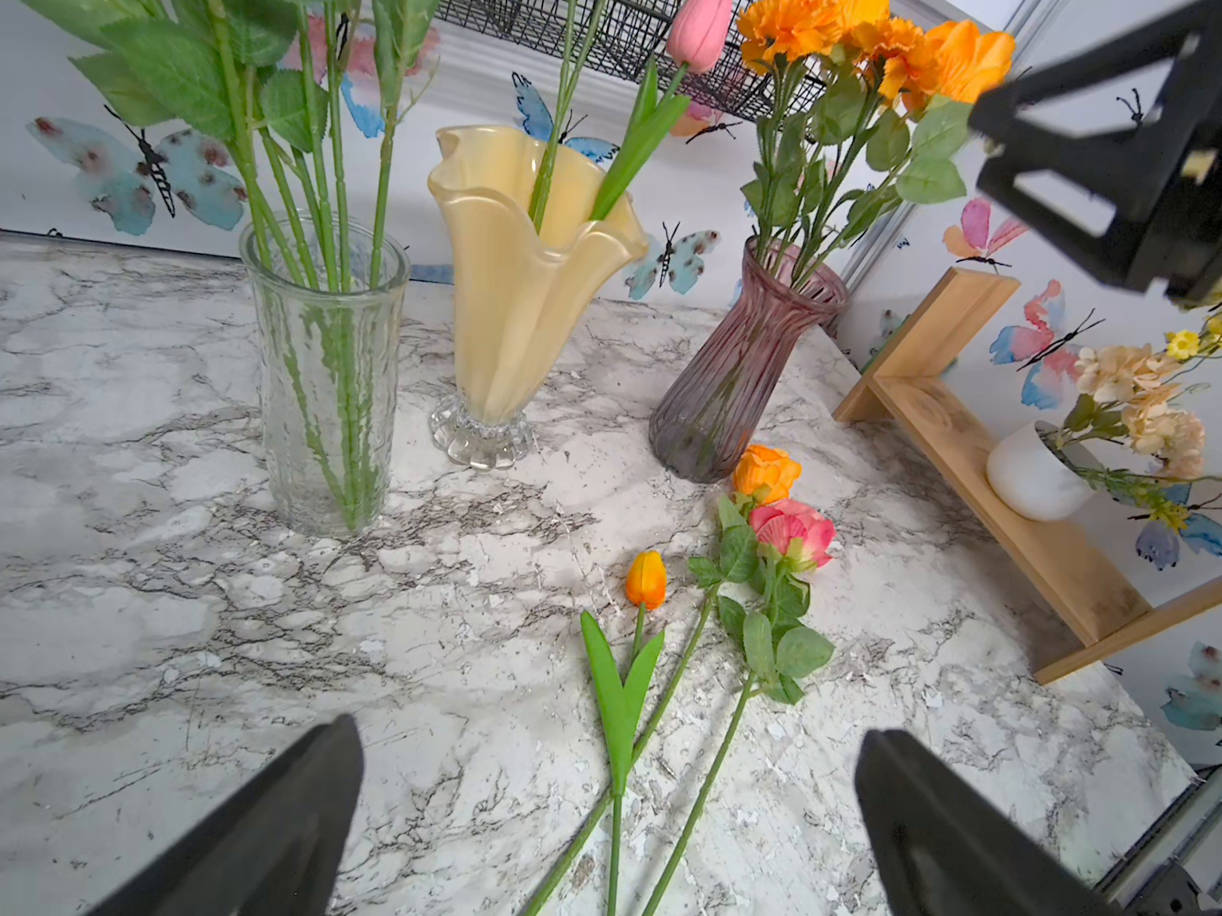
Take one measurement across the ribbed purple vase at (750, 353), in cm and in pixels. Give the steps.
Physical size ≈ 20.5 cm
Edge pixels: (684, 477), (789, 284)
Apparent size = sqrt((789 - 684)^2 + (477 - 284)^2) = 220 px
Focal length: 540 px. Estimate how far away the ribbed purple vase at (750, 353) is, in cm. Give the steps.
Distance = focal length * physical size / apparent size = 540 * 20.5 / 220 = 50.3 cm
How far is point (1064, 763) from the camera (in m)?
0.490
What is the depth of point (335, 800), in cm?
9.2
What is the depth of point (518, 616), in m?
0.399
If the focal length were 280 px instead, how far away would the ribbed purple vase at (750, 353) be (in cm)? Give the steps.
Distance = focal length * physical size / apparent size = 280 * 20.5 / 220 = 26.1 cm
